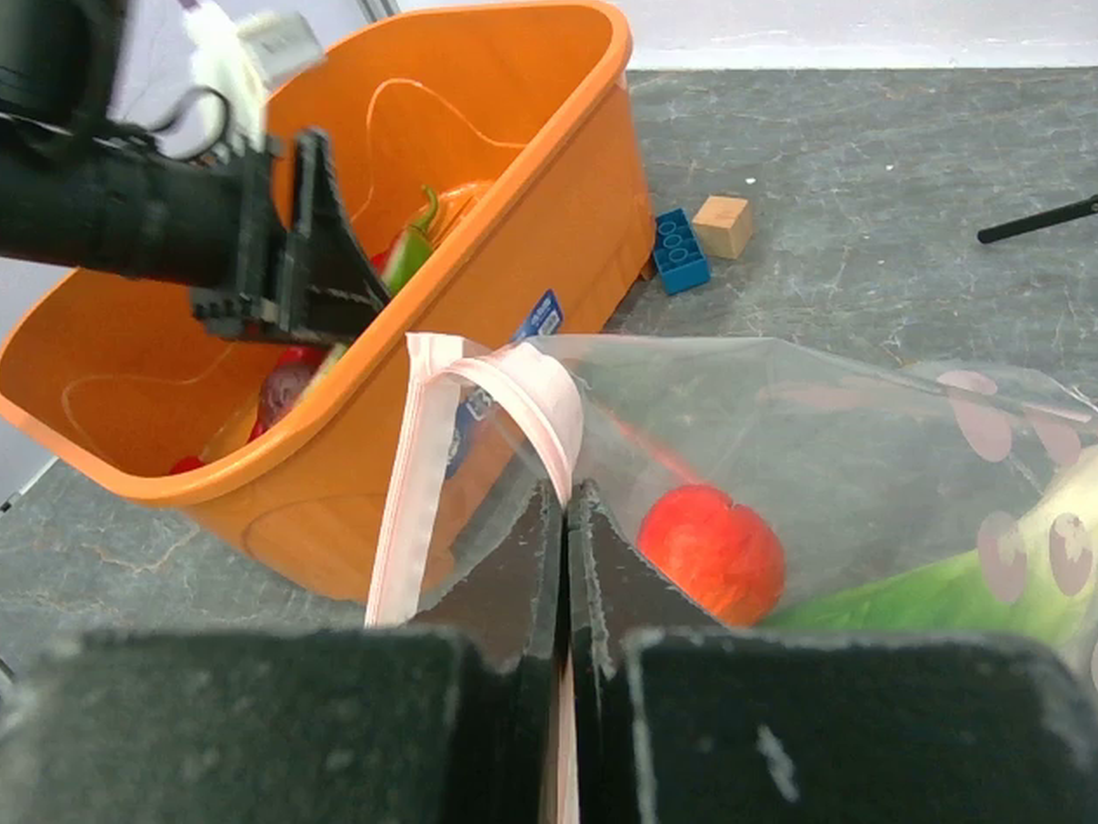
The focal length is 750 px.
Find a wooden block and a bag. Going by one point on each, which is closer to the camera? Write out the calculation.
Wooden block: at (723, 216), depth ≈ 50.6 cm
Bag: at (1020, 532), depth ≈ 32.6 cm
Depths: 32.6 < 50.6
Closer: bag
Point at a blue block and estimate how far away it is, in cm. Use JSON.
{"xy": [683, 266], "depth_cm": 49.9}
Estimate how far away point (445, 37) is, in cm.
53.4
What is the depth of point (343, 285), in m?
0.381
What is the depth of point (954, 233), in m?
0.470
